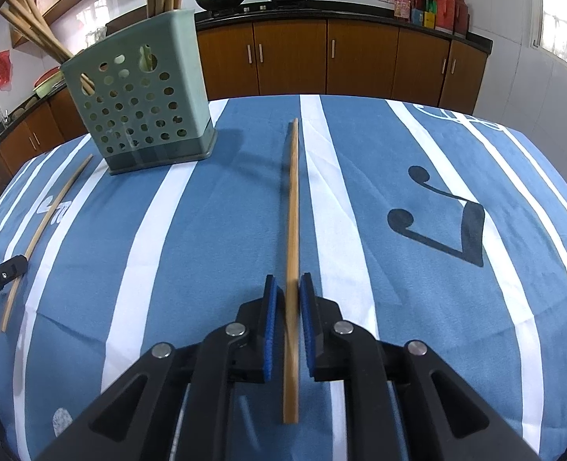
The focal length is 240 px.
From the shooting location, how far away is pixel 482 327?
102 millimetres

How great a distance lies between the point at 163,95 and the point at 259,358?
202 mm

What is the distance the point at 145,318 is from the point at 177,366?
2.98 inches

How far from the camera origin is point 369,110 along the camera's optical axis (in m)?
0.28

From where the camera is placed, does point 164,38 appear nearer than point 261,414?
No

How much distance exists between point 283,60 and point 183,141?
118.6 centimetres

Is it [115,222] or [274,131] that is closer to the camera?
[115,222]

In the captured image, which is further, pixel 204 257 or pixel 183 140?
pixel 183 140

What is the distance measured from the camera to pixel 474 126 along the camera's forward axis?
10.84 inches

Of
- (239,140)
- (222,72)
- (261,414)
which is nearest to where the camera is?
(261,414)

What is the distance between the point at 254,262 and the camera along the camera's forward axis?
144 mm

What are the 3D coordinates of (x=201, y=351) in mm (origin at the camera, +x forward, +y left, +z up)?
(67, 26, -38)

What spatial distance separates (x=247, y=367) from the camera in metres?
0.07

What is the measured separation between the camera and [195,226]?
0.16 metres

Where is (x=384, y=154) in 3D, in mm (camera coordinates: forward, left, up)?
(212, -98, 73)

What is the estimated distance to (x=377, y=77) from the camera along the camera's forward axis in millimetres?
1131

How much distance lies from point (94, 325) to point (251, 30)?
4.380 ft

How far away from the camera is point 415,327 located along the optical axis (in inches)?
4.38

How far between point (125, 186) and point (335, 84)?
52.56 inches

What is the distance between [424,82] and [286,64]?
0.89 meters

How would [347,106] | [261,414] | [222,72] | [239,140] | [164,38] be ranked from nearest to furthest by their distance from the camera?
[261,414] → [164,38] → [239,140] → [347,106] → [222,72]

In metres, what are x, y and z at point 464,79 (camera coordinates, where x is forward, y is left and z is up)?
(1.038, -1.229, 1.018)

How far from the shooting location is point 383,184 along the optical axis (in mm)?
184
